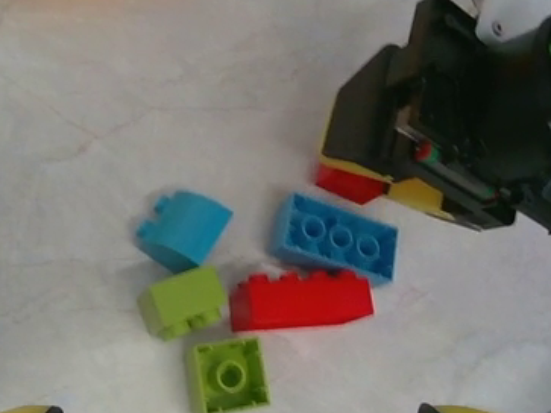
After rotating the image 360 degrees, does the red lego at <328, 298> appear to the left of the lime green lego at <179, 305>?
No
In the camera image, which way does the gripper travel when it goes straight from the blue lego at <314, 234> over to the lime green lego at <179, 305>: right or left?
Left
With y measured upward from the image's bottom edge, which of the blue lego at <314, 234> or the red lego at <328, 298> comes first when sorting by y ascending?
The red lego
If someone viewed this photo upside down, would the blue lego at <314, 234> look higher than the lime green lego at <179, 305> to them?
No
